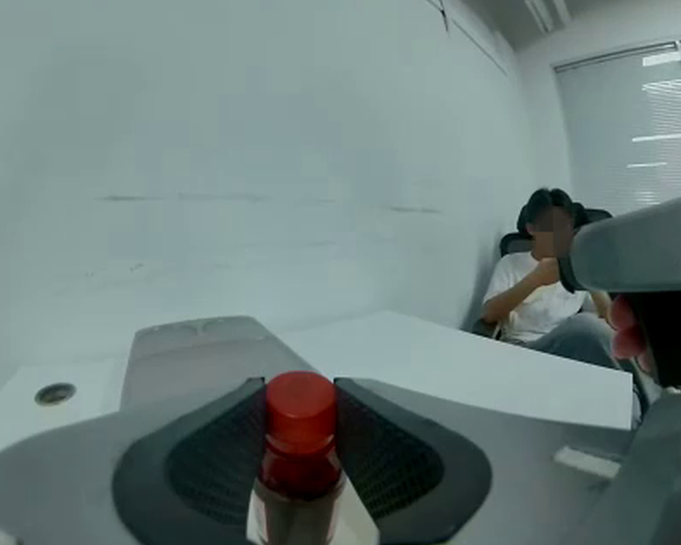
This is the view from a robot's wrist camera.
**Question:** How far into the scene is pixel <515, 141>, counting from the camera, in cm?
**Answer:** approximately 147.4 cm

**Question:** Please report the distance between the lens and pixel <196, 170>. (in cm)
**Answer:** approximately 43.7 cm

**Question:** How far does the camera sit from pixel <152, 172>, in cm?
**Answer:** approximately 38.6 cm

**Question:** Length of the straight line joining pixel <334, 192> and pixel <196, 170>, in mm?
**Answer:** approximately 338 mm

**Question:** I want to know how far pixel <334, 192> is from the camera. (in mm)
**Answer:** approximately 644 mm

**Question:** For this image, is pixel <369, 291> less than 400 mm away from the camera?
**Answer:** no

